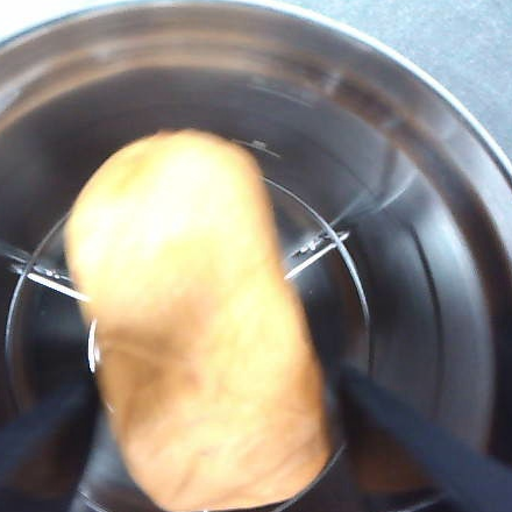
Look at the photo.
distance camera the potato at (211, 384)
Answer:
10.9 cm.
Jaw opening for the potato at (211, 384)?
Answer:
Around 4.4 cm, I'd say.
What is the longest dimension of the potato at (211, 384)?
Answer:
8.4 cm, roughly.
